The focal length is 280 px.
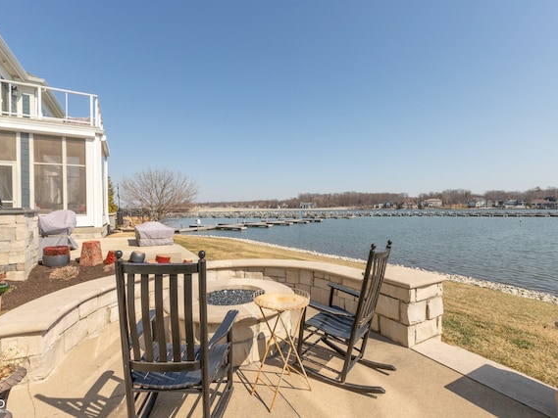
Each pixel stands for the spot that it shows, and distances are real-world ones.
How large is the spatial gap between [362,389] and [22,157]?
13035 mm

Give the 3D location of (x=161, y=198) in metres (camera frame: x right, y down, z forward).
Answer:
(-8.95, -0.82, 21.91)

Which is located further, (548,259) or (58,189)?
(548,259)

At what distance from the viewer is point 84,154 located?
441 inches

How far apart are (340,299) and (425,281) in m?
1.35

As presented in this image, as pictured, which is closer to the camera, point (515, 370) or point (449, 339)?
point (515, 370)

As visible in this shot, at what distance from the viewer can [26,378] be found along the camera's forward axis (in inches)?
108

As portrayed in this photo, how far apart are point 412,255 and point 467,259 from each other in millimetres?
3523

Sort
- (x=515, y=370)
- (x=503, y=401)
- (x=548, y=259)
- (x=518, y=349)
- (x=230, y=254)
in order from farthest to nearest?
1. (x=548, y=259)
2. (x=230, y=254)
3. (x=518, y=349)
4. (x=515, y=370)
5. (x=503, y=401)

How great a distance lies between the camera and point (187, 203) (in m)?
24.0

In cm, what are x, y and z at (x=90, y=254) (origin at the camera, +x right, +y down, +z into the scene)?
(-388, 94, 599)

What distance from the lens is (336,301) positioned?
434cm

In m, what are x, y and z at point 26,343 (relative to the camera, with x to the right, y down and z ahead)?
(-2.33, 1.25, 2.71)

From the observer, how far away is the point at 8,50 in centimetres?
1264

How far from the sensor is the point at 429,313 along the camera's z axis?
11.1 ft

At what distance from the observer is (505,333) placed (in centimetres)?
451

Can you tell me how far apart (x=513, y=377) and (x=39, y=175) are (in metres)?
13.9

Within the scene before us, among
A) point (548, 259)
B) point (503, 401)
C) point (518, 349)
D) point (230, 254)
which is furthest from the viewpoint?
point (548, 259)

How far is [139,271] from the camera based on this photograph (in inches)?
66.7

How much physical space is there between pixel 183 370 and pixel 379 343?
2.52 meters

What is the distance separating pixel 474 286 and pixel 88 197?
48.9ft

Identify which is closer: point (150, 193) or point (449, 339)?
point (449, 339)

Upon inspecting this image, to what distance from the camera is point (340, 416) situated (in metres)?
2.22
